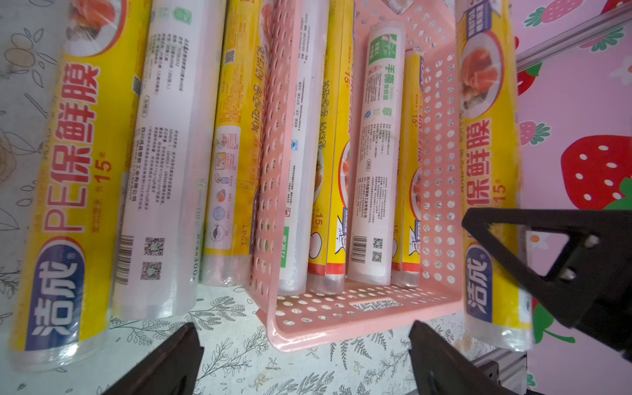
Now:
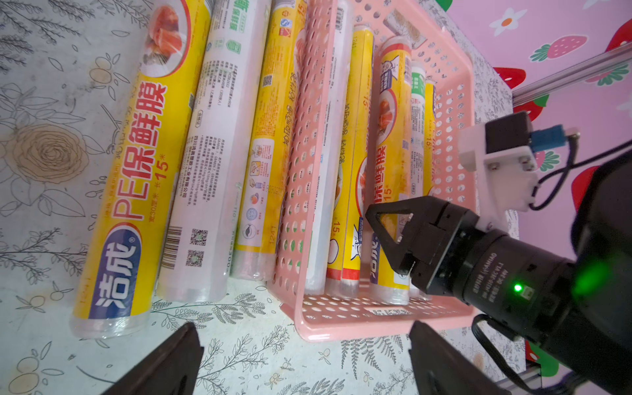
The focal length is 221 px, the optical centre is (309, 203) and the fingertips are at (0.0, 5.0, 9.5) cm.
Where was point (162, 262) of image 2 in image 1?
[115, 276]
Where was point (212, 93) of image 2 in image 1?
[159, 74]
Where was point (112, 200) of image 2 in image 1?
[42, 211]
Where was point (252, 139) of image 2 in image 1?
[216, 127]
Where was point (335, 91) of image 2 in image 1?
[310, 66]
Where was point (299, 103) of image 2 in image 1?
[270, 82]
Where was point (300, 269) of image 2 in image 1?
[271, 272]
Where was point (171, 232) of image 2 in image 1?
[123, 241]
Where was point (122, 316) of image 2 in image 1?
[68, 343]
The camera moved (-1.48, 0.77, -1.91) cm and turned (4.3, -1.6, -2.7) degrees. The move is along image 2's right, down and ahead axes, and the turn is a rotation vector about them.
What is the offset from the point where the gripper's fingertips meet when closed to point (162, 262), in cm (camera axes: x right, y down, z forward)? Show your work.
Match in image 1: (115, 276)
Lens distortion: small
Corrected for the turn = (115, 276) rotated by (-4.3, 1.6, 2.7) degrees = (117, 284)
Disparity in x = 117 - 162 = -45 px
Pixels from centre = 117 - 309 = -192 px
Depth = (focal length · move right - pixels from centre · move ahead) / disparity = (221 · (-1.48) - (-192) · (-1.91)) / (-45) = (-327.08 - 366.72) / (-45) = -693.8 / (-45) = 15.4 cm
Right of the camera ≈ -10.3 cm
Down from the camera ≈ 3.9 cm
From the fingertips = (right, down, depth) - fingertips = (-10.3, 3.9, 15.4) - (0.0, 5.0, 9.5) = (-10.3, -1.1, 5.9) cm
If I closed now, would that point be between the fingertips? no
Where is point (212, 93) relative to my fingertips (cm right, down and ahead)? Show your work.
Match in image 1: (159, 74)
Lens distortion: small
Corrected for the turn = (159, 74) rotated by (-4.3, 1.6, 2.7) degrees = (179, 91)
Disparity in x = 179 - 212 = -33 px
Pixels from centre = 179 - 309 = -130 px
Depth = (focal length · move right - pixels from centre · move ahead) / disparity = (221 · (-1.48) - (-130) · (-1.91)) / (-33) = (-327.08 - 248.3) / (-33) = -575.38 / (-33) = 17.4 cm
Right of the camera ≈ -7.6 cm
Down from the camera ≈ -8.1 cm
From the fingertips = (right, down, depth) - fingertips = (-7.6, -8.1, 17.4) - (0.0, 5.0, 9.5) = (-7.6, -13.1, 7.9) cm
If I closed now, would that point be between the fingertips? no
